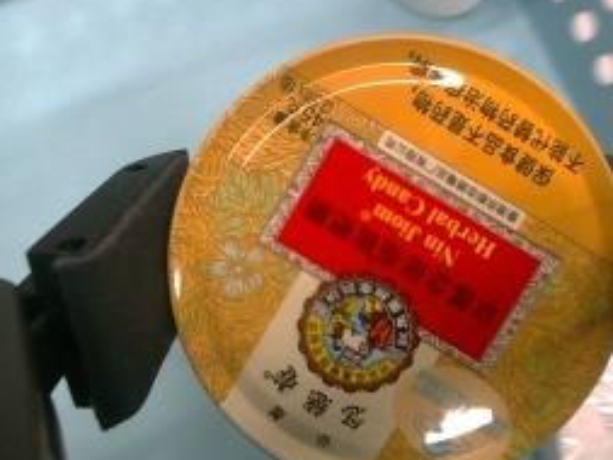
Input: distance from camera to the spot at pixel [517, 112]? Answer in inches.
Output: 2.7 in.
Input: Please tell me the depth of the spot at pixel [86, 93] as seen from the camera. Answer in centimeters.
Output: 16.7 cm.
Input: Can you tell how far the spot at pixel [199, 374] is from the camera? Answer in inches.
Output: 3.0 in.
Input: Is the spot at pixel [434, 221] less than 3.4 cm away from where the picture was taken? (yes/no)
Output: No.
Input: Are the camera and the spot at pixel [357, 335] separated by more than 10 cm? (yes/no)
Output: No.
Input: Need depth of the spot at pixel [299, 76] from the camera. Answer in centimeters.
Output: 7.3 cm.
